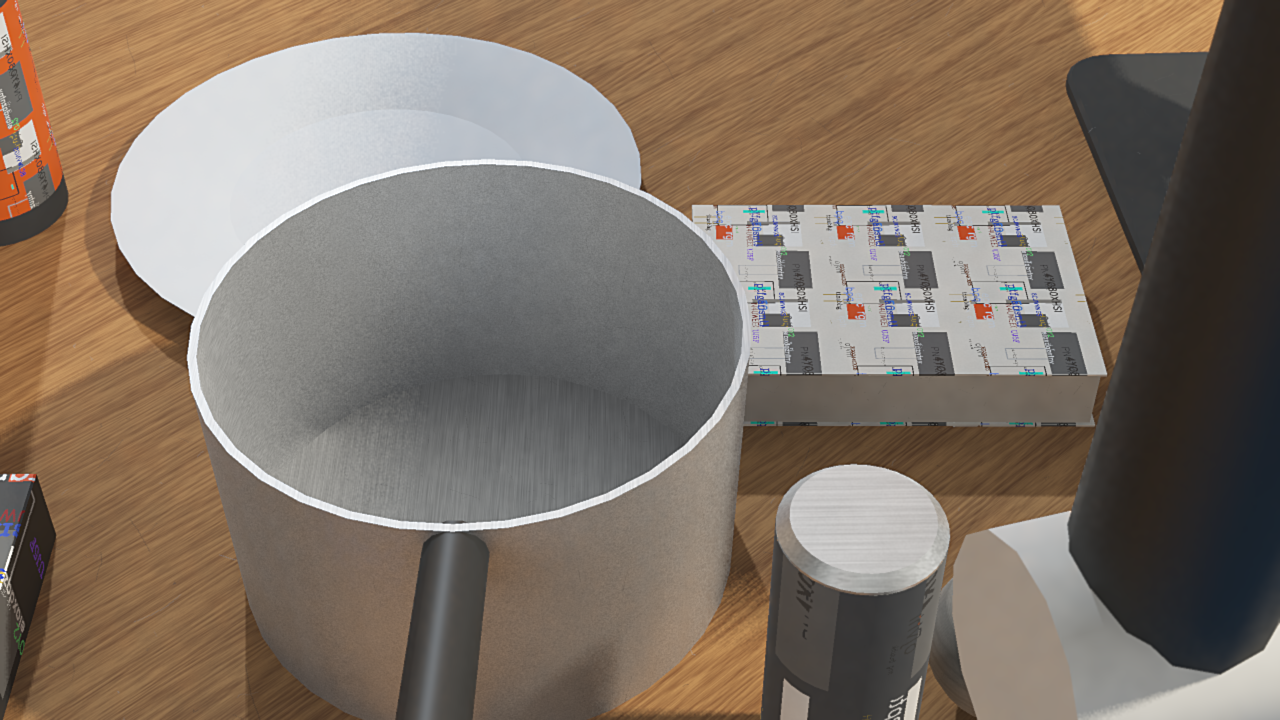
Would the surface at (1003, 240) be more than 1100 millimeters from the camera in this shot? (Y/N) N
Judging from the image, how far is the surface at (463, 74) from the book at pixel (910, 315) in millimeters? 303
How much farther off is the pot at pixel (477, 413) than the surface at (1168, 291) in millimeters? 427
When you look at this picture and think about how far things are from the camera, which would you say is nearer, the surface at (463, 74) or the surface at (999, 468)? surface at (999, 468)
how far apart the pot at pixel (477, 413) and the surface at (1168, 291)
Answer in millimeters. 461
Measure how far the surface at (290, 298) and the surface at (938, 36) are from each other. Answer in millimeters. 449
